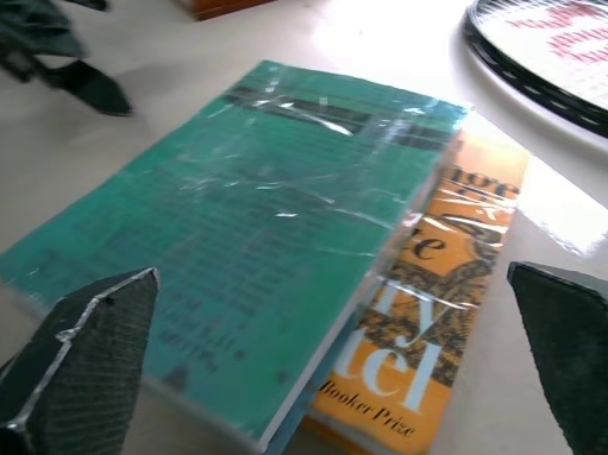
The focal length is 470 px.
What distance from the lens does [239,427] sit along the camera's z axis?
0.161 meters

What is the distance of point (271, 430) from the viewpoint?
0.162 m

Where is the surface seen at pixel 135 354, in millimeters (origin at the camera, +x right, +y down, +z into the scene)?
(-31, 24, 86)

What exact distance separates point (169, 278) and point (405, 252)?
0.120 m

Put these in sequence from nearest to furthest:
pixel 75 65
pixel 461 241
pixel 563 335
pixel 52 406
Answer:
pixel 52 406 → pixel 563 335 → pixel 461 241 → pixel 75 65

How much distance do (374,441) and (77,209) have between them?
0.182m

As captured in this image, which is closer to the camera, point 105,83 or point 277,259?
point 277,259

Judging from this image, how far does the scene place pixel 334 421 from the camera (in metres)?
0.191

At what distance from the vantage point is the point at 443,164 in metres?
0.265

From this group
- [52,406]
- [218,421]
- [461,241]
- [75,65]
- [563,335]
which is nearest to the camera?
[52,406]

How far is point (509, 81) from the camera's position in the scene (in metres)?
0.380

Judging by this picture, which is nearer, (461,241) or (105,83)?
(461,241)

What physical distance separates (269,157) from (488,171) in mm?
132

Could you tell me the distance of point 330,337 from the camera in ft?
0.613

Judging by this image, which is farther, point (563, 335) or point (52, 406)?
point (563, 335)

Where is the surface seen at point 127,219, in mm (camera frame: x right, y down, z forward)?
(-89, -4, 236)

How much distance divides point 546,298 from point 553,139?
0.977 ft

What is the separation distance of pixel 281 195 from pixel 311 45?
24.3cm

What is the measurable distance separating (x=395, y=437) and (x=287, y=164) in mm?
145

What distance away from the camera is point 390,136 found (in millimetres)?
267

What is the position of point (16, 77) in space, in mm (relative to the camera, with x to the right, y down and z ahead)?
(-210, -110, 333)

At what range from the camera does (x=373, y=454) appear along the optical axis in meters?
0.192

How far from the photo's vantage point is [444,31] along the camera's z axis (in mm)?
449
